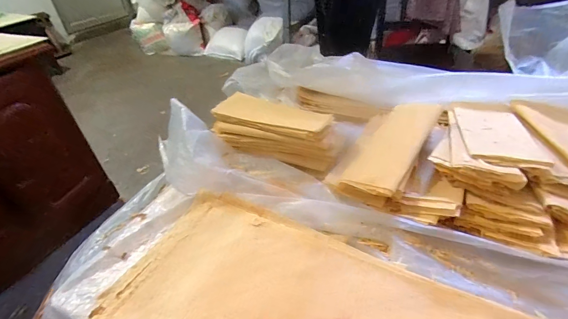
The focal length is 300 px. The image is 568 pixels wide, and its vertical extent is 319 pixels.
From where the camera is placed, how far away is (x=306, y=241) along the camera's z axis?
20.02 inches

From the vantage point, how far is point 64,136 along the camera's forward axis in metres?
1.12

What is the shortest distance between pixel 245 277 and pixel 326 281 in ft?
0.41

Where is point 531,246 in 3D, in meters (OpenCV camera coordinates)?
(0.368, 0.129, 0.450)

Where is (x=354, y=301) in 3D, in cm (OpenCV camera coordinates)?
(10.0, 20.4, 43.4)

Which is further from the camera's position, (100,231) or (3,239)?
(3,239)

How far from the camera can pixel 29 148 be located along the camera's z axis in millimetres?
1025

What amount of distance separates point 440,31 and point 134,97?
169.2cm

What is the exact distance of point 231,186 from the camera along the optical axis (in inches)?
23.76

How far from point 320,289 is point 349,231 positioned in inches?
4.68

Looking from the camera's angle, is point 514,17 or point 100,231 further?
point 514,17

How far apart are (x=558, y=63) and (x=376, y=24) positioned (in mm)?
823

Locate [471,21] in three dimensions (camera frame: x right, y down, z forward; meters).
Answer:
(0.862, -0.638, 1.397)

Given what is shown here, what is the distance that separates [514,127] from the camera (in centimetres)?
59.9

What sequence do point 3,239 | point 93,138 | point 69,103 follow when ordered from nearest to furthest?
point 3,239 → point 93,138 → point 69,103

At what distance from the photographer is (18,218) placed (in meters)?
1.05

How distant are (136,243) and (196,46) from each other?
2496mm

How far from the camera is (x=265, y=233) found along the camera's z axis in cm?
52.8

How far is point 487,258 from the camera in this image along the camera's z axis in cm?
46.3

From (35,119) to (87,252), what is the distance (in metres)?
0.74

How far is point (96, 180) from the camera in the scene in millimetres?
1237

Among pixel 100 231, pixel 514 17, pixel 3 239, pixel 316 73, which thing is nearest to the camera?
pixel 100 231
